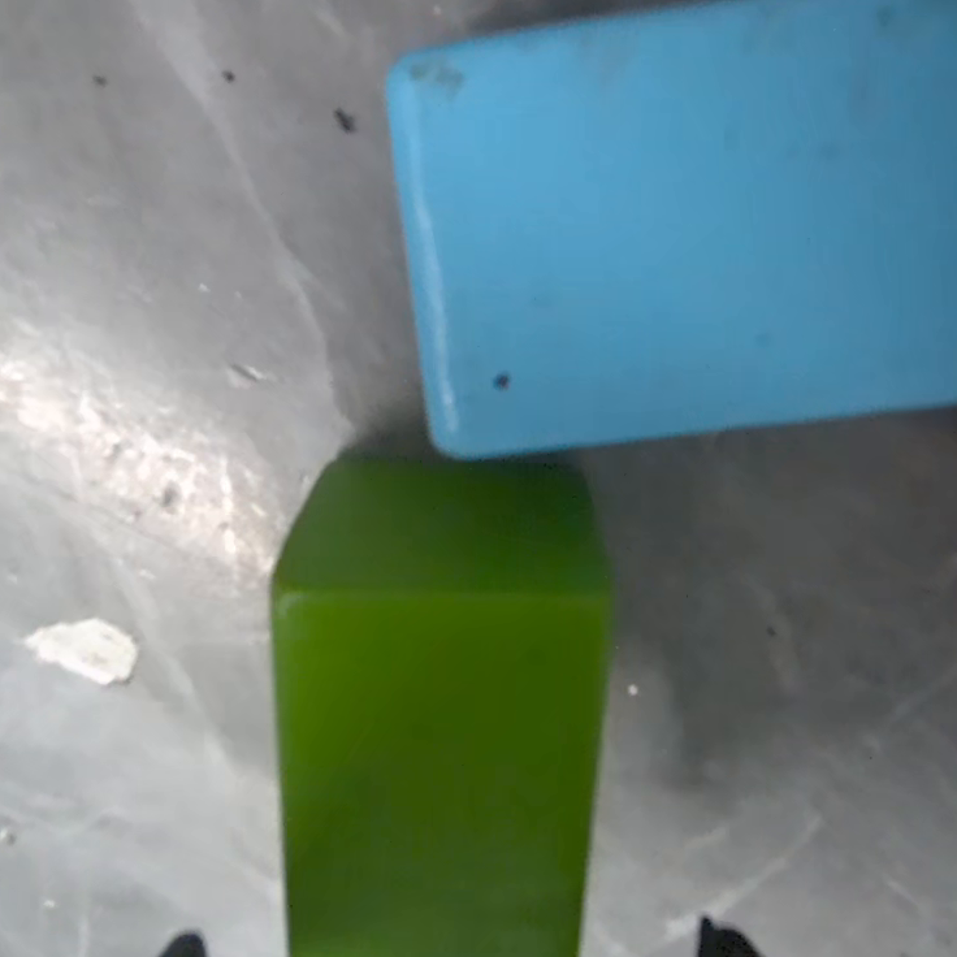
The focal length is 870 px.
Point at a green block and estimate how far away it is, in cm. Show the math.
Location: (438, 588)
Endpoints: (281, 788), (593, 800)
Size in pixels = sqrt((593 - 281)**2 + (800 - 788)**2) = 312 px
Physical size ~ 2.8 cm
Distance from the camera = focal length * physical size / size in pixels = 870 * 2.8 / 312 = 7.8 cm
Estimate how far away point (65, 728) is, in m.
0.115
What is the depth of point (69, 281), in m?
0.096
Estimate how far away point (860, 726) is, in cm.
11.1
